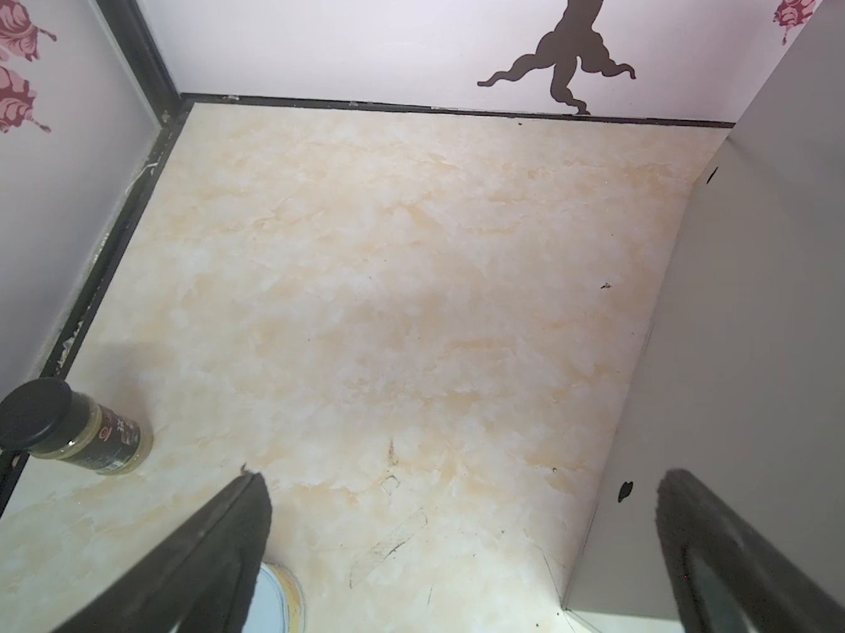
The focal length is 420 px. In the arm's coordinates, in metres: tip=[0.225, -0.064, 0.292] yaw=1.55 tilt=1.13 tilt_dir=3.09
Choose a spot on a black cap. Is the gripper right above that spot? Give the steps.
Black cap: pixel (39, 416)
Spot straight below the gripper: (427, 578)
Gap right in the picture ~ -0.243 m
Gap up in the picture ~ 0.072 m
Picture right, in the arm's axes = (cos(yaw), sin(yaw)) = (cos(1.55), sin(1.55)) = (0.021, 1.000)
Picture up, in the arm's axes = (-sin(yaw), cos(yaw)) = (-1.000, 0.021)
Move = gap right * picture right + gap up * picture up = -0.243 * (0.021, 1.000) + 0.072 * (-1.000, 0.021) = (-0.077, -0.241) m
Target = tip + move = (0.225, -0.064) + (-0.077, -0.241) = (0.148, -0.305) m
Distance to move = sqrt((-0.077)**2 + (-0.241)**2) = 0.253 m
Lined up (within 0.02 m)? 0.253 >= 0.02, so no
